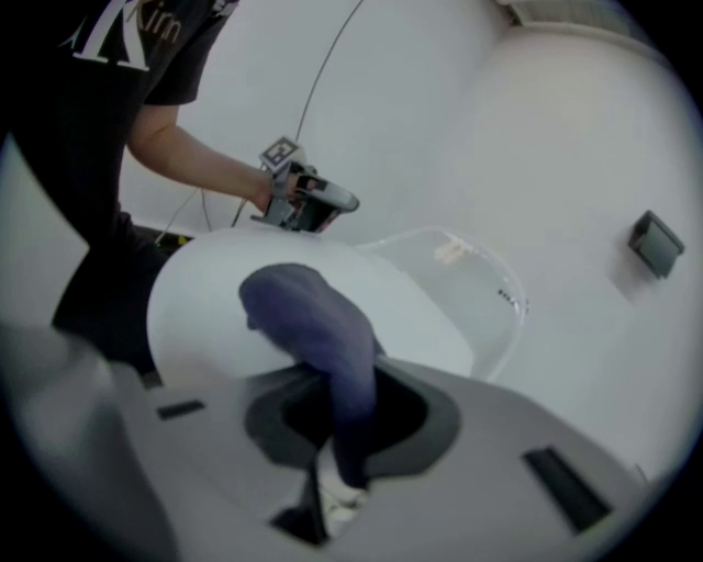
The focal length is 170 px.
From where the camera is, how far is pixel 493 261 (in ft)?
1.087

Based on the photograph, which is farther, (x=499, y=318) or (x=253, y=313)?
(x=499, y=318)

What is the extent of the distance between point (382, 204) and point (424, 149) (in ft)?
1.328

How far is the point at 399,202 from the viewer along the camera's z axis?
2.992 feet

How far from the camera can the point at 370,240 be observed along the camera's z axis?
101.0 cm

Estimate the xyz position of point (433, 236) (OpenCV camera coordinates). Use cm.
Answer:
(22.3, -11.6, 43.2)

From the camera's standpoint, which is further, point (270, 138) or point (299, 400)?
point (270, 138)

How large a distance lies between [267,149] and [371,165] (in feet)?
2.213

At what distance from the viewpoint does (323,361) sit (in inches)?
3.34

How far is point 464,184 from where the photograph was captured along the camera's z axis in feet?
1.999

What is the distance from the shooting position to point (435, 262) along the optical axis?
41.2cm

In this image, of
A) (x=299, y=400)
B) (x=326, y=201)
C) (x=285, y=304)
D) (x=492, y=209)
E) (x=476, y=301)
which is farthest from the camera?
(x=492, y=209)

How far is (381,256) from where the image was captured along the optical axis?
44.6 centimetres

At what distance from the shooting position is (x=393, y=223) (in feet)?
3.129

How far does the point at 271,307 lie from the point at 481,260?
0.450 metres

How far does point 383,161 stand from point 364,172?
4.93 inches

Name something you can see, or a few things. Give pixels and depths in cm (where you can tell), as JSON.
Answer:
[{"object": "lid", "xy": [221, 290]}, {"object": "cloth", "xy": [313, 325], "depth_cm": 8.9}]

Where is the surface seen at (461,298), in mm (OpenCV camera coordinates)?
(256, 47, 350)
